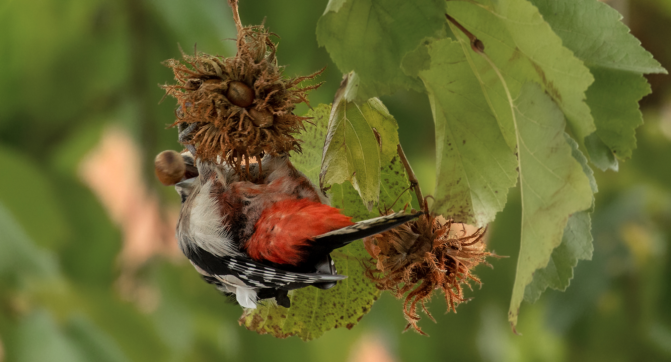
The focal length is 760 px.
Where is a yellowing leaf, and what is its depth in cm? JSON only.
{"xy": [358, 146], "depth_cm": 33.3}
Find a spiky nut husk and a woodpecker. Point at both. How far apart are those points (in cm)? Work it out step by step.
Spiky nut husk: at (239, 100), depth: about 31.3 cm
Woodpecker: at (259, 226), depth: about 34.8 cm
Gap in the image plane: about 5.5 cm
Depth gap = 34.8 - 31.3 = 3.5 cm
Straight-line distance = sqrt(gap in the image plane^2 + depth gap^2) = sqrt(5.5^2 + 3.5^2) = 6.5 cm
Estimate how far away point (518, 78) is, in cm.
28.8
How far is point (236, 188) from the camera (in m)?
0.354
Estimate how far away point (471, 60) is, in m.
0.301
